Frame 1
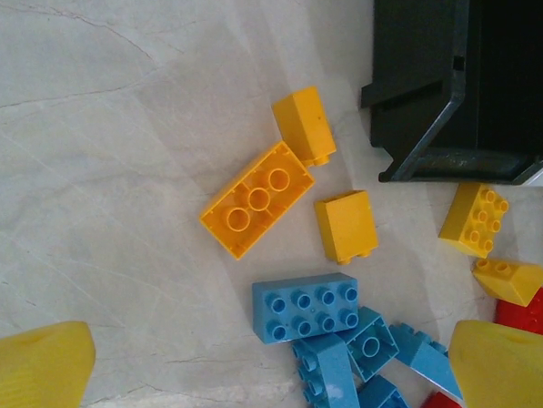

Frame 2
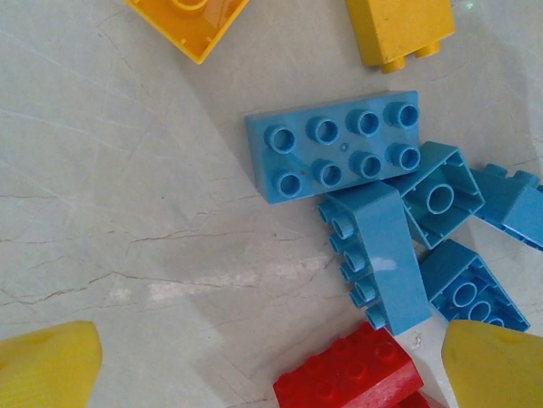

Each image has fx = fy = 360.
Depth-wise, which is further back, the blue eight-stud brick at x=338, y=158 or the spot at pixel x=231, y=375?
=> the spot at pixel x=231, y=375
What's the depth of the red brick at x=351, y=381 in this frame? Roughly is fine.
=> 0.16 meters
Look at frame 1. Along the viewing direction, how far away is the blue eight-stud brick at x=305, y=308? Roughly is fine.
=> 0.21 meters
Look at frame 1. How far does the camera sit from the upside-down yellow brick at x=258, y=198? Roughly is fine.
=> 0.20 meters
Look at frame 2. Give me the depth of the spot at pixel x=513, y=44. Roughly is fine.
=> 0.16 meters
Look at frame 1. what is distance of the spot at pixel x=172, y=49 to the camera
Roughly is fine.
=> 0.20 meters
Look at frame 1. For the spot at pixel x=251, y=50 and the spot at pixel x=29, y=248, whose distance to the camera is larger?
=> the spot at pixel x=251, y=50
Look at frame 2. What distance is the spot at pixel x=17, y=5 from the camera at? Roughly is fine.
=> 0.11 meters
